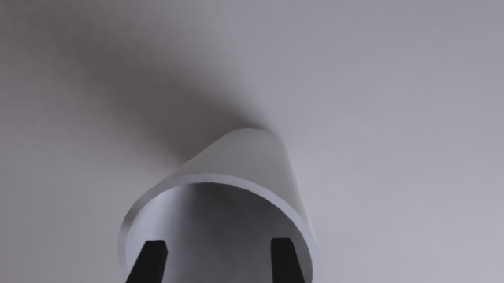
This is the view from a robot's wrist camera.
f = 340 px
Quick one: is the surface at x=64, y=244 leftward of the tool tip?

Yes

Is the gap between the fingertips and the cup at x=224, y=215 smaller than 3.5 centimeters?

No

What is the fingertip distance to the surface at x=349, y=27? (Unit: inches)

~4.7 inches

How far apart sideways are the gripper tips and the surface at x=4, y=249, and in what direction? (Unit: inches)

6.3 inches left

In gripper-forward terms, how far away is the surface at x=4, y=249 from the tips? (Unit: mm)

~79 millimeters

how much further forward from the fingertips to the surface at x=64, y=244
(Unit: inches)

~3.0 inches

